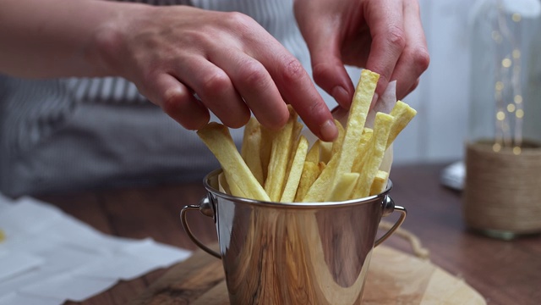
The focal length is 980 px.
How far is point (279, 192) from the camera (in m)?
0.464
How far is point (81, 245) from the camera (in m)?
0.617
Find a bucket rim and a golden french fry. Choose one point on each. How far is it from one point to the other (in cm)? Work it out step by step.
Bucket rim: pixel (291, 204), depth ≈ 43.7 cm
Golden french fry: pixel (356, 121), depth ≈ 45.7 cm
Offset across the image ≈ 4.9 cm
Depth offset = 45.7 − 43.7 = 2.0 cm
Straight-line distance = √(offset across the image² + depth offset²) = √(4.9² + 2.0²) = 5.3 cm
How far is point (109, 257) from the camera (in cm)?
59.9
